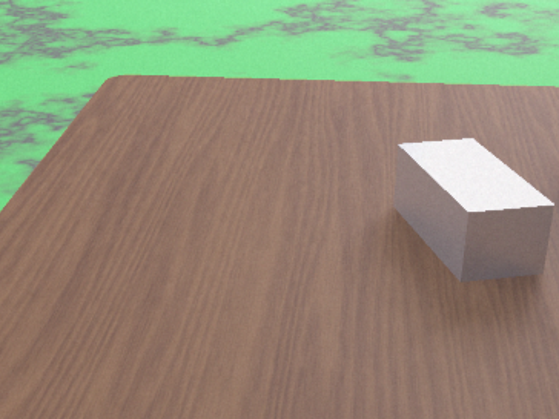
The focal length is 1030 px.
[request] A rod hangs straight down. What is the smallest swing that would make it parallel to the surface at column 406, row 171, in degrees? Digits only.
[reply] 0
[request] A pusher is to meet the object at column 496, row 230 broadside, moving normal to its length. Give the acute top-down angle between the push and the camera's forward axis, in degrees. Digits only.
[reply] 76
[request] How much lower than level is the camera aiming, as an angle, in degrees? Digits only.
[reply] 23
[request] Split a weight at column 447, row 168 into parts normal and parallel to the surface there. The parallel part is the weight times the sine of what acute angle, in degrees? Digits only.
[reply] 0
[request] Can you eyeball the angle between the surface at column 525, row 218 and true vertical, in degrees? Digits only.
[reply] 0
